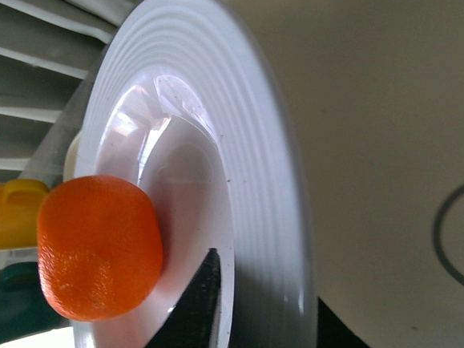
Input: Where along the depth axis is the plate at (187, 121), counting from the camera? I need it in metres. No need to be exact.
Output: 0.15
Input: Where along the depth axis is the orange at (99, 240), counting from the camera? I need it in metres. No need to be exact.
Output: 0.14
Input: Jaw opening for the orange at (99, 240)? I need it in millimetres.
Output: 56
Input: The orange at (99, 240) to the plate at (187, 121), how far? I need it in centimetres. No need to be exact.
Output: 7
